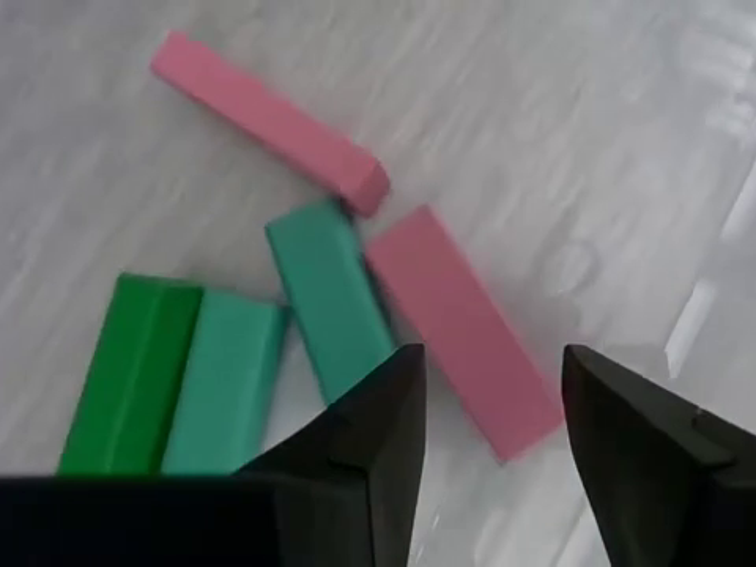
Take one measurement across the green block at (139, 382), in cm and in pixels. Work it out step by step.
True span ≈ 2.5 cm
Opposite edges: (90, 368), (176, 394)
Apparent span = √((176 - 90)² + (394 - 368)²) = 90 px
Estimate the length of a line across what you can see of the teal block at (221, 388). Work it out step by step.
True span ≈ 2.6 cm
Opposite edges: (184, 380), (269, 400)
Apparent span = √((269 - 184)² + (400 - 380)²) = 87 px
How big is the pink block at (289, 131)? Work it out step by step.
True span ≈ 8.0 cm
Opposite edges: (162, 44), (383, 196)
Apparent span = √((383 - 162)² + (196 - 44)²) = 268 px
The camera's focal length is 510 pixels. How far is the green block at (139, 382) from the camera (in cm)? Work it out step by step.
Distance = focal length · true span / apparent span = 510 · 2.5 / 90 = 14.2 cm
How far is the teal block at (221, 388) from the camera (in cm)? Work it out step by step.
Distance = focal length · true span / apparent span = 510 · 2.6 / 87 = 15.2 cm
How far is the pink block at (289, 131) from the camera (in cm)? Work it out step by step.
Distance = focal length · true span / apparent span = 510 · 8.0 / 268 = 15.2 cm
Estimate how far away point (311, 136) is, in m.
0.15
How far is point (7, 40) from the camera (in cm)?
18.6
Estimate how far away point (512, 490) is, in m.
0.16
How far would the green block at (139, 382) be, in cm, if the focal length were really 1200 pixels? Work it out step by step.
Distance = focal length · true span / apparent span = 1200 · 2.5 / 90 = 33.3 cm
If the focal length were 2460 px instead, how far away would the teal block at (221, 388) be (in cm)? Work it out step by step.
Distance = focal length · true span / apparent span = 2460 · 2.6 / 87 = 73.5 cm
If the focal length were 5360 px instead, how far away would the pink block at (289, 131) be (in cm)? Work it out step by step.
Distance = focal length · true span / apparent span = 5360 · 8.0 / 268 = 160.0 cm
